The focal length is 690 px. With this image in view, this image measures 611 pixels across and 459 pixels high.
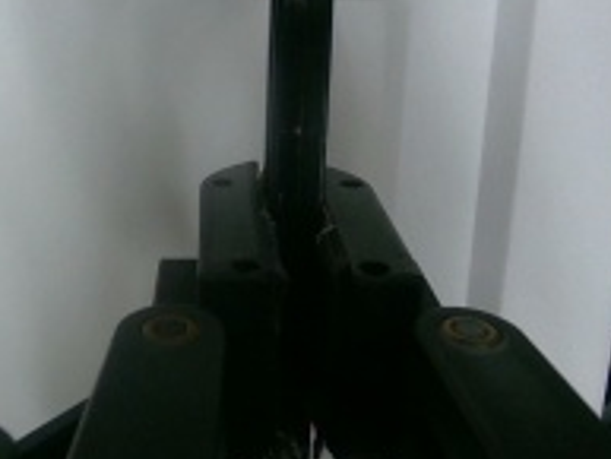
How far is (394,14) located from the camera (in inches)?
8.13

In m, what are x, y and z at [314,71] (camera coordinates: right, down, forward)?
(0.001, -0.020, 0.088)

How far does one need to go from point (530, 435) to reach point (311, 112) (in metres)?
0.046

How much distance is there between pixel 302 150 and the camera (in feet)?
0.296

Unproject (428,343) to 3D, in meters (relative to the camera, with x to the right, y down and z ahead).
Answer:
(0.013, 0.012, 0.075)

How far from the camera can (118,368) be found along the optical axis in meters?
0.067

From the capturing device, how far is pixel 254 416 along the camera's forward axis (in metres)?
0.083

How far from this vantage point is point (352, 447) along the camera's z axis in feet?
0.280

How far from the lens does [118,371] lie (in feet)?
0.218

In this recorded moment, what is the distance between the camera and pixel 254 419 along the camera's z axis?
0.083 meters

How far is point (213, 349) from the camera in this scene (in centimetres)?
7.1

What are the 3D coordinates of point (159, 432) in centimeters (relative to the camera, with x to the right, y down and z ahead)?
(-1.3, 1.8, 5.9)

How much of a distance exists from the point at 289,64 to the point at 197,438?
48 mm

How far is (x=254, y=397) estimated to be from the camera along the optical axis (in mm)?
82
